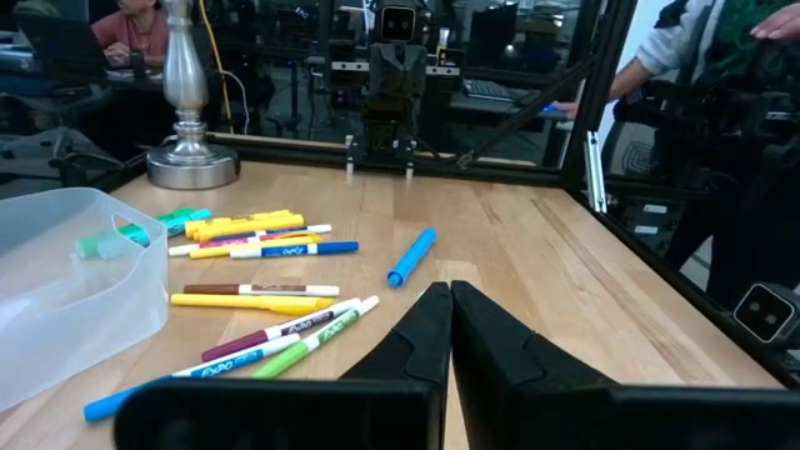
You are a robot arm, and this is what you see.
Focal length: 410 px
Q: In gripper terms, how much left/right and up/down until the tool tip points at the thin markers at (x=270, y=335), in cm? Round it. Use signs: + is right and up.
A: [-12, -13]
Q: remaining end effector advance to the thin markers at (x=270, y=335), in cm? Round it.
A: 18
